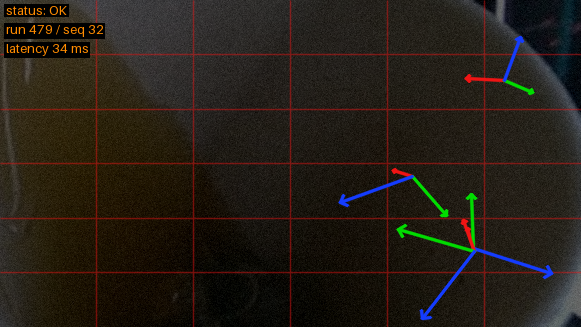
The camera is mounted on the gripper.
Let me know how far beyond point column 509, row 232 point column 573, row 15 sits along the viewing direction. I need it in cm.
about 169.8 centimeters
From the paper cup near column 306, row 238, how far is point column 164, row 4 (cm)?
about 6.0 centimeters
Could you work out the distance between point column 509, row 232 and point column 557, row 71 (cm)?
about 187.3 centimeters
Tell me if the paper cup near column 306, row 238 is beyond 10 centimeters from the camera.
yes
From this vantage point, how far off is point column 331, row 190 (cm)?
about 11.8 centimeters
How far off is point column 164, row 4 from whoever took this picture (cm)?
about 9.3 centimeters
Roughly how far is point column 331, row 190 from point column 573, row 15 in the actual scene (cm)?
about 183.8 centimeters
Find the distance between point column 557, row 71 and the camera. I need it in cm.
about 181.6 centimeters
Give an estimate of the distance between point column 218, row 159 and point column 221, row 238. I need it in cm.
about 2.4 centimeters
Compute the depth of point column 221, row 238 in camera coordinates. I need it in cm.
about 14.0 centimeters
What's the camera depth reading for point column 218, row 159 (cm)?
about 12.4 centimeters
